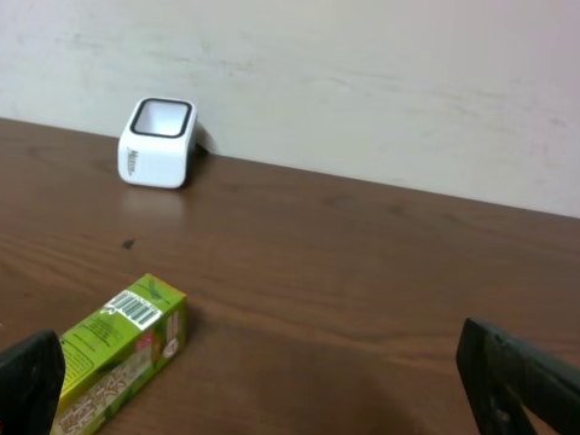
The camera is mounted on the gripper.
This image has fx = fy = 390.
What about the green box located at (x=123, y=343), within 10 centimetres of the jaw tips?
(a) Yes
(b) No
b
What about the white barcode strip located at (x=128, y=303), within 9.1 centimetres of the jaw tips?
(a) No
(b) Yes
a
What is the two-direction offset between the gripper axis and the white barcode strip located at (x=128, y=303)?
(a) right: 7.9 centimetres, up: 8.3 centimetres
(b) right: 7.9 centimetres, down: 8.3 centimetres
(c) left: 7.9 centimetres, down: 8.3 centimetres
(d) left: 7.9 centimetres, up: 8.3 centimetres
c
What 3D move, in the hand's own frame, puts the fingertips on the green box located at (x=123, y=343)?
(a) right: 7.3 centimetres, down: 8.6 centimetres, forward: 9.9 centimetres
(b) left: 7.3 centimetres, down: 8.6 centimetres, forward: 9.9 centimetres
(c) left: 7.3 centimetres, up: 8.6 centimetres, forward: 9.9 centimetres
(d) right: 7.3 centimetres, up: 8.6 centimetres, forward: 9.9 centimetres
b
